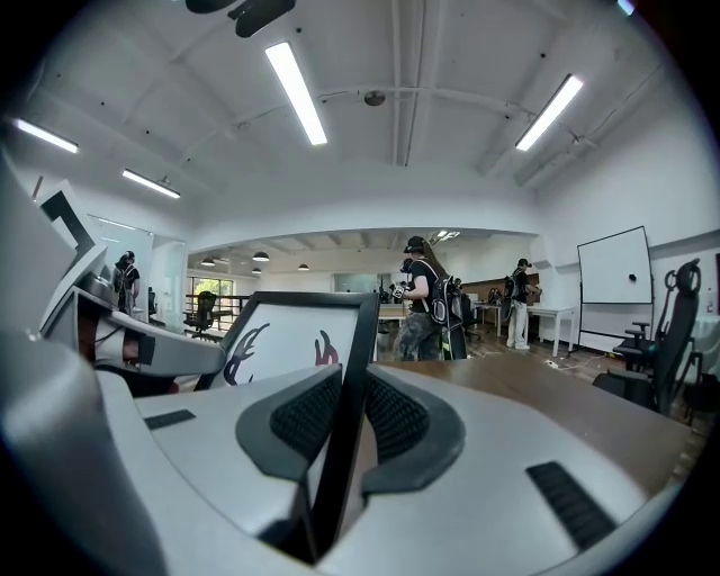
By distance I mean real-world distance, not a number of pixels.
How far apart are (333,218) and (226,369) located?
300.6 centimetres

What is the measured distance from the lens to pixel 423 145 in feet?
7.37

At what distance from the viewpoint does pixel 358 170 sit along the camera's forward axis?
109.37 inches

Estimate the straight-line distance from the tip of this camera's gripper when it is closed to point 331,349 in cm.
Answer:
2.3

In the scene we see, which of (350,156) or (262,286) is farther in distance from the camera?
(262,286)

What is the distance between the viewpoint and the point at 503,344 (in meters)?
2.73

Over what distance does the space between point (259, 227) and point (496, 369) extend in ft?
12.57

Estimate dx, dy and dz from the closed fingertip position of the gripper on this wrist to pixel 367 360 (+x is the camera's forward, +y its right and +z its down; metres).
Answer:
(0.008, 0.014, 0.002)

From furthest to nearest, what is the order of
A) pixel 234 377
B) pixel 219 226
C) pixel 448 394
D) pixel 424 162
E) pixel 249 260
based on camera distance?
pixel 249 260 → pixel 219 226 → pixel 424 162 → pixel 234 377 → pixel 448 394

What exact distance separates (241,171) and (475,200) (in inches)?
180.73

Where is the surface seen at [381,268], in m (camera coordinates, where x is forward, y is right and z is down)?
(5.041, 0.748, -0.468)

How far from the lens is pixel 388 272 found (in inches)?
198.01

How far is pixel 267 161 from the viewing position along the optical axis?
8.470 feet

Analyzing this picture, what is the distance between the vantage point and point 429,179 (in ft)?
8.69

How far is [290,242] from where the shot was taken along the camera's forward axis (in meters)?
4.59

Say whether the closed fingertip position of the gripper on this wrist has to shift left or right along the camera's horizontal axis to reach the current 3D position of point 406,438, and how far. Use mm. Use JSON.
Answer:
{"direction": "right", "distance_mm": 30}

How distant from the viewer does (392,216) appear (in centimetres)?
273.8

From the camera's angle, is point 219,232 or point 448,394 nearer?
point 448,394

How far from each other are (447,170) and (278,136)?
3.01 meters

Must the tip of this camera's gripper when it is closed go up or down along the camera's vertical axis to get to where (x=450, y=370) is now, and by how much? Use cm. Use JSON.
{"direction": "down", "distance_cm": 28.1}

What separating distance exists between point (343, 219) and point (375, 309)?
2.94 metres

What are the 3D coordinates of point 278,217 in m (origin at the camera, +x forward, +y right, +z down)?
(2.973, -1.510, -1.273)

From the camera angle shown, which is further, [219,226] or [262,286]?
[262,286]

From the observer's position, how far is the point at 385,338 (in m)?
3.26

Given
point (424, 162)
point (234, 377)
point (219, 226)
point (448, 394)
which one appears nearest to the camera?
point (448, 394)

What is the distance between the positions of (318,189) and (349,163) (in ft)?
2.49

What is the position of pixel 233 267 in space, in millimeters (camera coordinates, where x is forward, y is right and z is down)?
(4838, -4051, -547)
